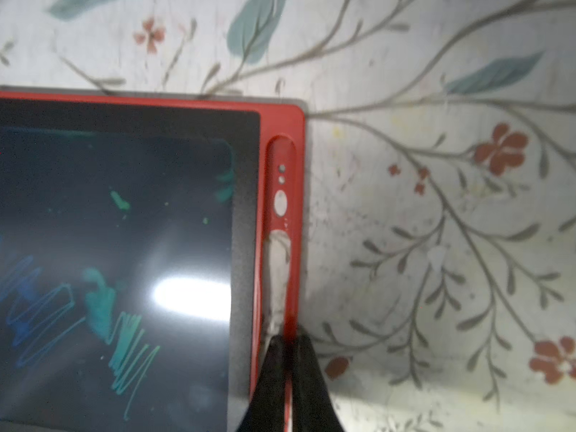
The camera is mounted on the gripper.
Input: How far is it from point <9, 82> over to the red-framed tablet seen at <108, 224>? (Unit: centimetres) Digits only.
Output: 6.2
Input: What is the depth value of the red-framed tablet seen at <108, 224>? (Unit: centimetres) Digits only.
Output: 9.4
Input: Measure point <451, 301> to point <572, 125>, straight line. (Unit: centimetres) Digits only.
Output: 6.5
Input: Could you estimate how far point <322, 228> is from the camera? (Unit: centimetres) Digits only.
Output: 8.8
